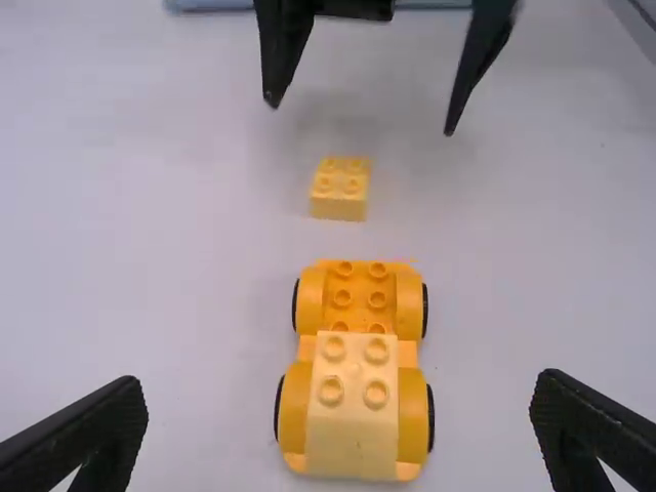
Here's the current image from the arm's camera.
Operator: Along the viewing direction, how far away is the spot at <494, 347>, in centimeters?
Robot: 19 cm
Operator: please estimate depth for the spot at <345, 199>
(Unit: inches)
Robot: 9 in
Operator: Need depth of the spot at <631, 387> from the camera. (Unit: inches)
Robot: 7 in
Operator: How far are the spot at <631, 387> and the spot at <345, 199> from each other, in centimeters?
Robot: 17 cm
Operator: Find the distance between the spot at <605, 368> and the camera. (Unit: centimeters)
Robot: 18 cm
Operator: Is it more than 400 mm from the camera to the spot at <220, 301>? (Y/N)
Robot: N
